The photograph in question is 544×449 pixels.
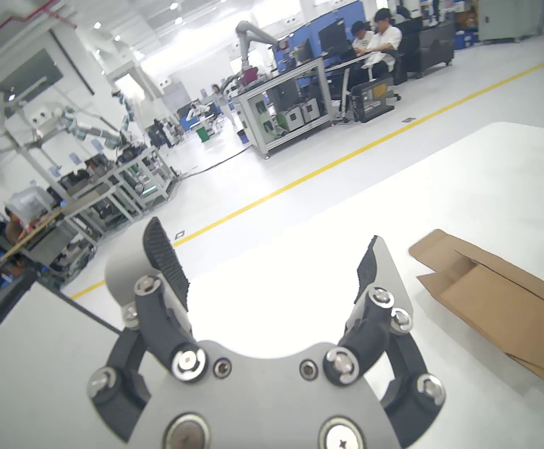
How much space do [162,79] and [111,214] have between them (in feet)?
15.65

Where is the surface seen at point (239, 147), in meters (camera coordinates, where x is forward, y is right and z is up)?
(4.341, -0.557, 1.713)

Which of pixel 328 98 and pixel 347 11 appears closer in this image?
pixel 328 98

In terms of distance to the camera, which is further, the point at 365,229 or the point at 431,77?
the point at 431,77

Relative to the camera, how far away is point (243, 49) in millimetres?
2706

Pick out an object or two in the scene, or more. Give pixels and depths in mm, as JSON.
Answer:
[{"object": "carton", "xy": [480, 294], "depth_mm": 218}]

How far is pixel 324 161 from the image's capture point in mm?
2223

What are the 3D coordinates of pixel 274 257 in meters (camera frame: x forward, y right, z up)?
(0.482, 0.021, -0.071)

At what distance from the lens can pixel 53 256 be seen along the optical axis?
326.4cm

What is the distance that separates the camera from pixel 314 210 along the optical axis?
1678 millimetres

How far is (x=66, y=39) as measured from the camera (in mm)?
4265

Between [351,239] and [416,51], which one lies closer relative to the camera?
[351,239]

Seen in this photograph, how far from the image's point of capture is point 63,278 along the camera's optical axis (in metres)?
3.03

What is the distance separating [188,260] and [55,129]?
3409 mm

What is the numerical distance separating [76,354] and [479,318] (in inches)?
27.67

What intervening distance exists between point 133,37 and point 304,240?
8.26 m

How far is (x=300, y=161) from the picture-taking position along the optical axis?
2.49 metres

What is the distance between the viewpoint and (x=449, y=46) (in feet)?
9.89
